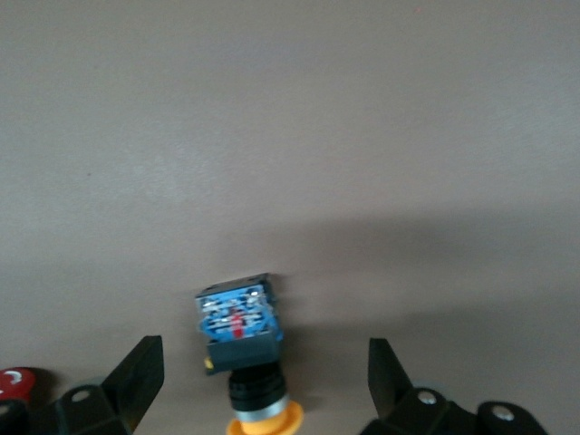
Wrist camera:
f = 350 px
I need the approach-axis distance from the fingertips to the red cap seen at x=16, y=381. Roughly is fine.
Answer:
3 cm.
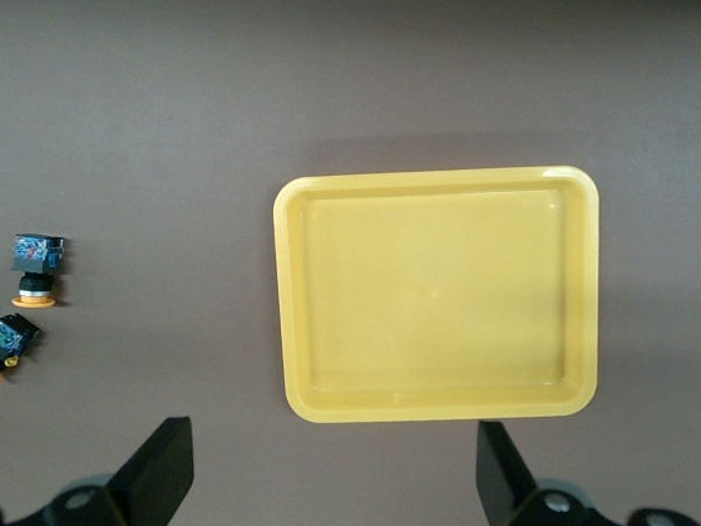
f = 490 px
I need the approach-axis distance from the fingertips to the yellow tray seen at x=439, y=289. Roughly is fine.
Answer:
37 cm.
